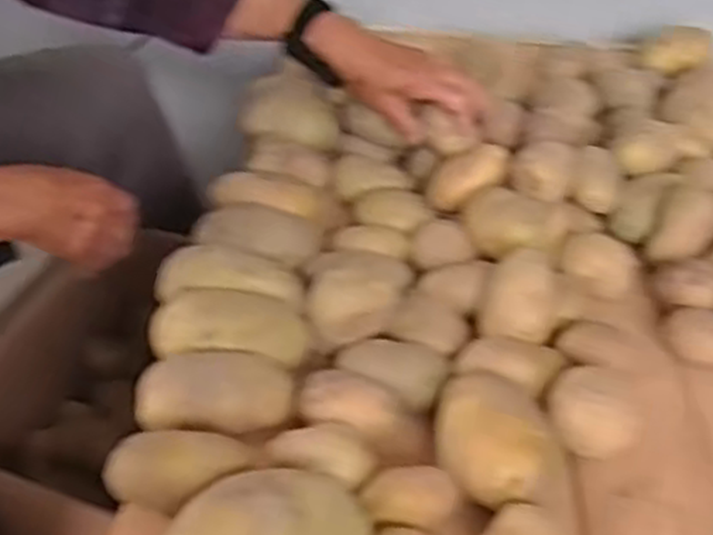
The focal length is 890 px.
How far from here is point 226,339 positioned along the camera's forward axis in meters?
0.652

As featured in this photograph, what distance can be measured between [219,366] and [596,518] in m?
0.272

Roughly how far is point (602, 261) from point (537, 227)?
2.78 inches

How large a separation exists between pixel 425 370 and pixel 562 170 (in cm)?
25.3

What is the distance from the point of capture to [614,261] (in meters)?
0.770

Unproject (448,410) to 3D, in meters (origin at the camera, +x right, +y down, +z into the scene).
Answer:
(0.061, 0.096, 0.592)

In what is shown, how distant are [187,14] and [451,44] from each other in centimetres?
43.3

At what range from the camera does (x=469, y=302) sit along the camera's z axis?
715 millimetres

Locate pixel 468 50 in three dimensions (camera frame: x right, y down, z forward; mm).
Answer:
(142, -278, 1143)

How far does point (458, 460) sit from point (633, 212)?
14.02 inches

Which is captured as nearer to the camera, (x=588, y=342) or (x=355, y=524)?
(x=355, y=524)

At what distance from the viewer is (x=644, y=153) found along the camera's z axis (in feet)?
2.804

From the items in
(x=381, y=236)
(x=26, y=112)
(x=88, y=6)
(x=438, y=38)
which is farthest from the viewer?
(x=438, y=38)

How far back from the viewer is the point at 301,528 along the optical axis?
48.1 centimetres

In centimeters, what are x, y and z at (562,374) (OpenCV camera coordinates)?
(14.5, 7.6, 62.5)

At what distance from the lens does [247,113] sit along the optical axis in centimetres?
92.1

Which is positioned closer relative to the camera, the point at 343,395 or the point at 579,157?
the point at 343,395

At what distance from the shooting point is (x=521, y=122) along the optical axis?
875 mm

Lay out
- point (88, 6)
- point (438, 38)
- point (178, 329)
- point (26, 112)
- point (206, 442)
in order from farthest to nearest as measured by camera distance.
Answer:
1. point (438, 38)
2. point (26, 112)
3. point (88, 6)
4. point (178, 329)
5. point (206, 442)

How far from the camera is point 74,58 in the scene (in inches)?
37.67

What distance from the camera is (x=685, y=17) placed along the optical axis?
3.856 feet

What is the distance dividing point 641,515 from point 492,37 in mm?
781

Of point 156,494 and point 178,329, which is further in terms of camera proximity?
point 178,329
